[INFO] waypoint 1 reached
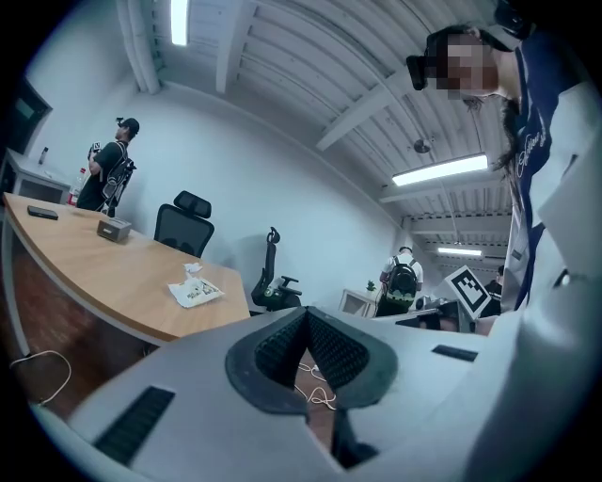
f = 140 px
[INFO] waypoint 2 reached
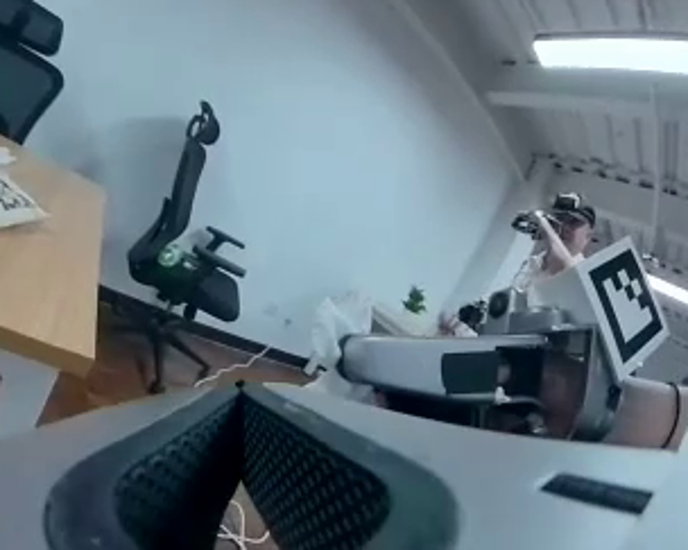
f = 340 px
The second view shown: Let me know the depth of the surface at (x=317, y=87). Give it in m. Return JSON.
{"value_m": 1.92}

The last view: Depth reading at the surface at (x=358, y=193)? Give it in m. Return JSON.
{"value_m": 2.43}

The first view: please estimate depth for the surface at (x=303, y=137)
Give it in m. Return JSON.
{"value_m": 1.95}

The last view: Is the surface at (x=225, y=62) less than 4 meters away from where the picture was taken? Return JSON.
{"value": true}

